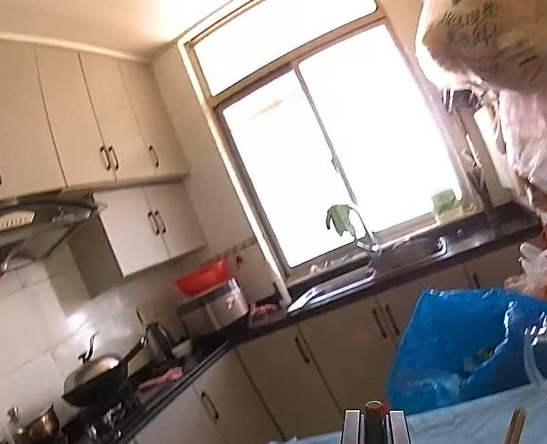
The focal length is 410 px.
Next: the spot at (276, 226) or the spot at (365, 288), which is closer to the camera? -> spot at (365, 288)
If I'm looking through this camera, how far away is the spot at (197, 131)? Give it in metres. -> 2.43
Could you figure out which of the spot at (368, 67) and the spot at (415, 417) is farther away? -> spot at (368, 67)
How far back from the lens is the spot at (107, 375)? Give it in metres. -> 1.38
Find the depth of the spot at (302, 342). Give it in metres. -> 1.70
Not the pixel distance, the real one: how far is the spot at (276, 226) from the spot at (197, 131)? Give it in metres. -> 0.76
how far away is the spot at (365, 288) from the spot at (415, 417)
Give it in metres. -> 0.97
